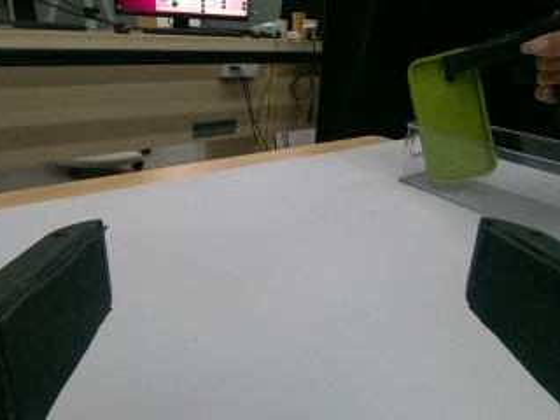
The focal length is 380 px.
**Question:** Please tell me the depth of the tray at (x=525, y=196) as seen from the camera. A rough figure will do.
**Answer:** roughly 40 cm

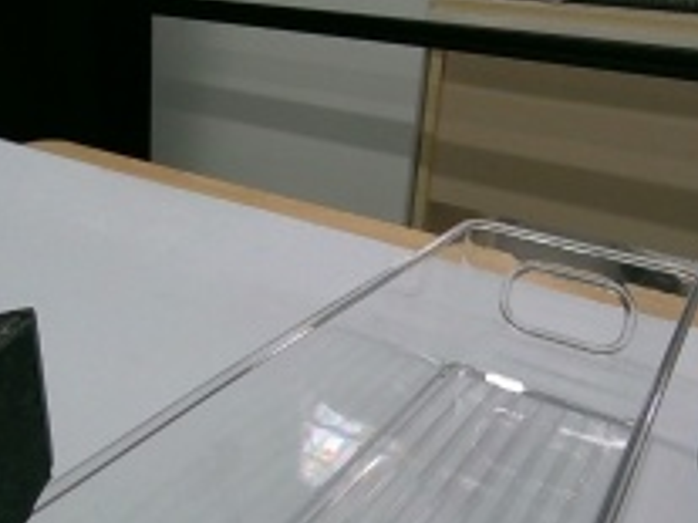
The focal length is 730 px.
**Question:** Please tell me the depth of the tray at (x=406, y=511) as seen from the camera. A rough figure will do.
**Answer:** roughly 25 cm

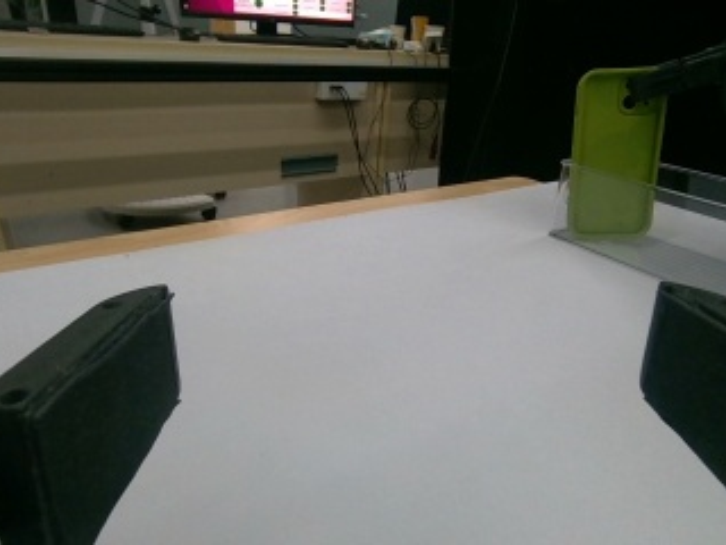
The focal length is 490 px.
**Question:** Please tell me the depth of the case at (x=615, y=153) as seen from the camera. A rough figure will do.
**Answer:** roughly 46 cm

